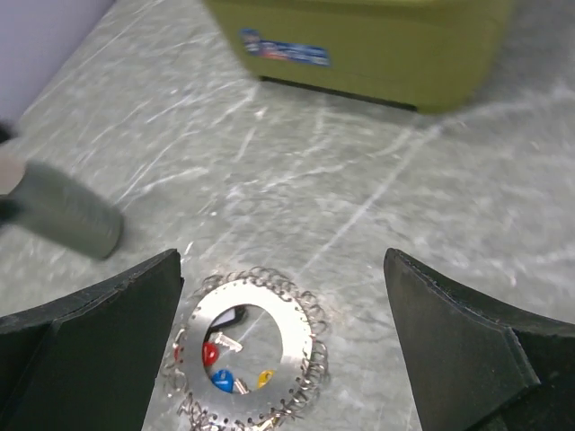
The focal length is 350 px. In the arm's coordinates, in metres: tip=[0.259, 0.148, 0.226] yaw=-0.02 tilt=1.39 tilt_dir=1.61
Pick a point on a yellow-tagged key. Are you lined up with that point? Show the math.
Yellow-tagged key: at (264, 377)
Where the gripper would land if lowered vertically: (352, 341)
Offset right in the picture ≈ -0.088 m
Offset up in the picture ≈ -0.030 m
Picture right, in the arm's axes = (cos(yaw), sin(yaw)) = (cos(-0.02), sin(-0.02)) = (1.000, -0.020)
Picture up, in the arm's axes = (-sin(yaw), cos(yaw)) = (0.020, 1.000)
Move = offset right * picture right + offset up * picture up = -0.088 * (1.000, -0.020) + (-0.030) * (0.020, 1.000) = (-0.089, -0.028) m
New position = tip + move = (0.259, 0.148) + (-0.089, -0.028) = (0.170, 0.120) m
Distance to move = sqrt((-0.089)^2 + (-0.028)^2) = 0.093 m
Lined up (within 0.02 m)? 0.093 >= 0.02, so no
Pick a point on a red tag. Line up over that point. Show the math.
Red tag: at (210, 354)
Where the gripper would land if lowered vertically: (352, 341)
Offset right in the picture ≈ -0.147 m
Offset up in the picture ≈ -0.008 m
Picture right, in the arm's axes = (cos(yaw), sin(yaw)) = (cos(-0.02), sin(-0.02)) = (1.000, -0.020)
Picture up, in the arm's axes = (-sin(yaw), cos(yaw)) = (0.020, 1.000)
Move = offset right * picture right + offset up * picture up = -0.147 * (1.000, -0.020) + (-0.008) * (0.020, 1.000) = (-0.147, -0.005) m
New position = tip + move = (0.259, 0.148) + (-0.147, -0.005) = (0.112, 0.143) m
Distance to move = sqrt((-0.147)^2 + (-0.005)^2) = 0.147 m
Lined up before the move (within 0.02 m)? 0.147 >= 0.02, so no
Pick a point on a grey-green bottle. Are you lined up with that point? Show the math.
Grey-green bottle: at (42, 201)
Where the gripper would land if lowered vertically: (352, 341)
Offset right in the picture ≈ -0.297 m
Offset up in the picture ≈ 0.129 m
Picture right, in the arm's axes = (cos(yaw), sin(yaw)) = (cos(-0.02), sin(-0.02)) = (1.000, -0.020)
Picture up, in the arm's axes = (-sin(yaw), cos(yaw)) = (0.020, 1.000)
Move = offset right * picture right + offset up * picture up = -0.297 * (1.000, -0.020) + 0.129 * (0.020, 1.000) = (-0.294, 0.135) m
New position = tip + move = (0.259, 0.148) + (-0.294, 0.135) = (-0.035, 0.283) m
Distance to move = sqrt((-0.294)^2 + 0.135^2) = 0.324 m
Lined up (within 0.02 m)? 0.324 >= 0.02, so no
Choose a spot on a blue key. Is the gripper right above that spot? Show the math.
Blue key: at (222, 377)
Where the gripper would land if lowered vertically: (352, 341)
Offset right in the picture ≈ -0.131 m
Offset up in the picture ≈ -0.030 m
Picture right, in the arm's axes = (cos(yaw), sin(yaw)) = (cos(-0.02), sin(-0.02)) = (1.000, -0.020)
Picture up, in the arm's axes = (-sin(yaw), cos(yaw)) = (0.020, 1.000)
Move = offset right * picture right + offset up * picture up = -0.131 * (1.000, -0.020) + (-0.030) * (0.020, 1.000) = (-0.132, -0.027) m
New position = tip + move = (0.259, 0.148) + (-0.132, -0.027) = (0.127, 0.121) m
Distance to move = sqrt((-0.132)^2 + (-0.027)^2) = 0.135 m
Lined up (within 0.02 m)? 0.135 >= 0.02, so no
